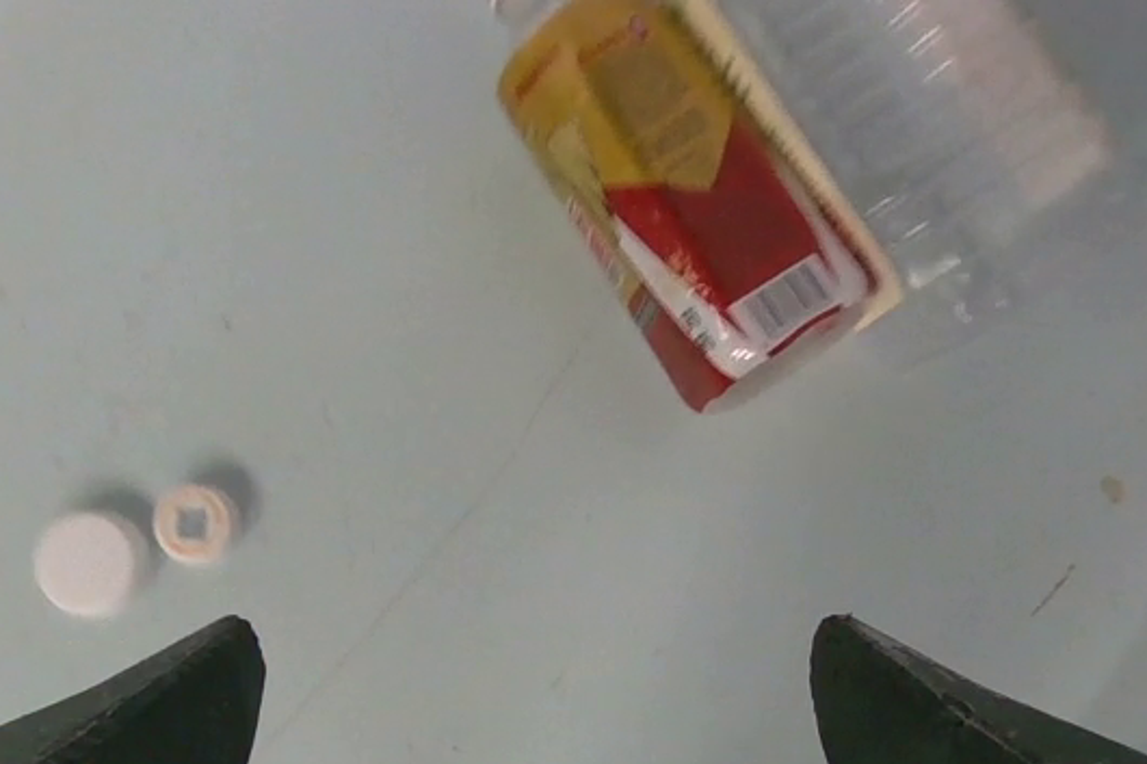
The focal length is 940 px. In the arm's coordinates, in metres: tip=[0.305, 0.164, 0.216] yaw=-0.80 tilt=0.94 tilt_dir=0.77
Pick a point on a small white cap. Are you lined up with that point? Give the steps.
Small white cap: pixel (91, 546)
Going straight down, the gripper lands at: (542, 597)
Gap right in the picture ≈ -0.168 m
Gap up in the picture ≈ 0.021 m
Picture right, in the arm's axes = (cos(yaw), sin(yaw)) = (cos(-0.80), sin(-0.80)) = (0.697, -0.717)
Picture up, in the arm's axes = (-sin(yaw), cos(yaw)) = (0.717, 0.697)
Move = gap right × picture right + gap up × picture up = -0.168 × (0.697, -0.717) + 0.021 × (0.717, 0.697) = (-0.102, 0.135) m
Goal = tip + move = (0.305, 0.164) + (-0.102, 0.135) = (0.203, 0.299) m
Length of the move = √((-0.102)² + 0.135²) = 0.169 m
Lined up (within 0.02 m)? 0.169 ≥ 0.02, so no
